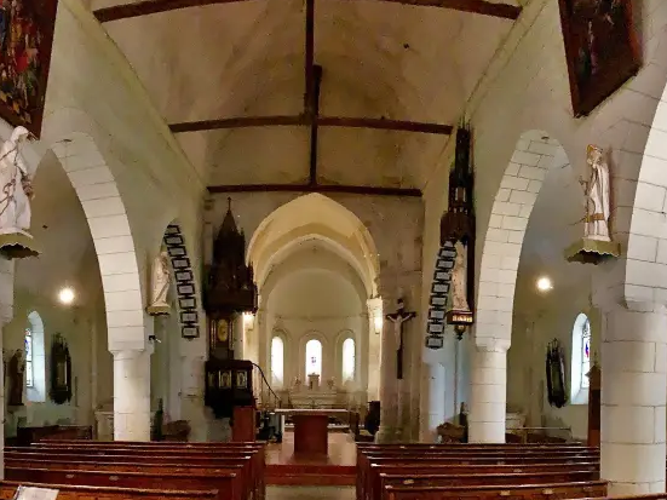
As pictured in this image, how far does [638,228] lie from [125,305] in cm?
831

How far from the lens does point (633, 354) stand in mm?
6321

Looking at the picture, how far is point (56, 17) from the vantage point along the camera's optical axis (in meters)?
8.26

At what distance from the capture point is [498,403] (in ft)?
36.9

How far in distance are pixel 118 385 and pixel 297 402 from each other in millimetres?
15470

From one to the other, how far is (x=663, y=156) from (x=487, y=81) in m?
5.41

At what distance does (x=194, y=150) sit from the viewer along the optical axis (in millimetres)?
15747

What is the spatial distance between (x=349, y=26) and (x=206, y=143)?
4248mm

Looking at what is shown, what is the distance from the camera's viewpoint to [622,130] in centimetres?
649

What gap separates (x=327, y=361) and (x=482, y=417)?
674 inches

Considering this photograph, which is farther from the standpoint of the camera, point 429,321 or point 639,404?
point 429,321

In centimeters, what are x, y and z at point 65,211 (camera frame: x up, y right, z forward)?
(78, -550, 1495)

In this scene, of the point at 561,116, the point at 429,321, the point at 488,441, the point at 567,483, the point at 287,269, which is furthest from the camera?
the point at 287,269

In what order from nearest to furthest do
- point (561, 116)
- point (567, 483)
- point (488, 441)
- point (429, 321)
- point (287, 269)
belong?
point (567, 483), point (561, 116), point (488, 441), point (429, 321), point (287, 269)

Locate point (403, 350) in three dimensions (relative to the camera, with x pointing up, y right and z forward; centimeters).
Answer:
(-237, 166, 1667)

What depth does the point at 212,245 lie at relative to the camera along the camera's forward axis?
667 inches

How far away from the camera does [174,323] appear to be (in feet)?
55.4

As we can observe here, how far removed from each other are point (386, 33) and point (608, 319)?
29.1 ft

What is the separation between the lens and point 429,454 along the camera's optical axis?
8.40 metres

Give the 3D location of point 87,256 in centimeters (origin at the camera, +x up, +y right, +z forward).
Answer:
(-16, -570, 1678)

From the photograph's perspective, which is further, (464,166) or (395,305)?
(395,305)

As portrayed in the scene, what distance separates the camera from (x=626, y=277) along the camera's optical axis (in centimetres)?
621

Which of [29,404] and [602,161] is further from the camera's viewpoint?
[29,404]
